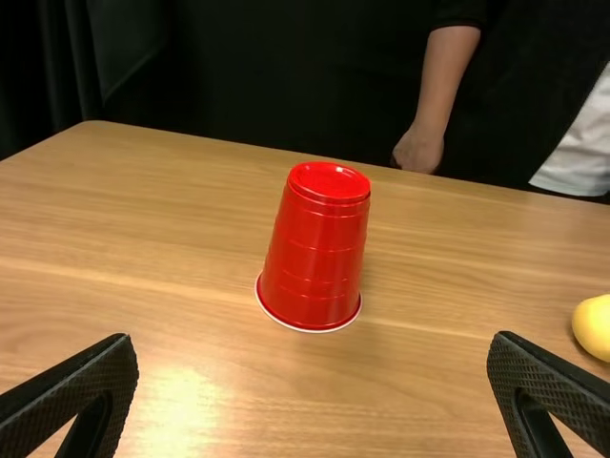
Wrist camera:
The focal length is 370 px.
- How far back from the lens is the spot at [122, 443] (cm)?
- I'd estimate 20.8 centimeters.
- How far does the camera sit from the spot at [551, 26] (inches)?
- Close to 21.5 inches.
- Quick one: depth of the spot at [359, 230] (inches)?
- 10.9 inches.
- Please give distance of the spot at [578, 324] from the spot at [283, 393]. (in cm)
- Approximately 26.7 centimeters.
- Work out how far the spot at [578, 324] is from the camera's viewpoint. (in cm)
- About 32.5 centimeters from the camera.
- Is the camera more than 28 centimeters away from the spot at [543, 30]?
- Yes
